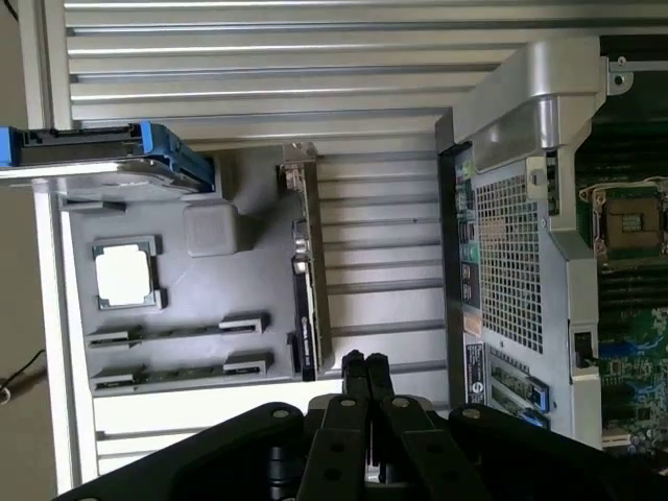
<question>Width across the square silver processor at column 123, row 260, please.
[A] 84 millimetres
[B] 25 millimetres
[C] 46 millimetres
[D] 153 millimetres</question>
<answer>[C] 46 millimetres</answer>
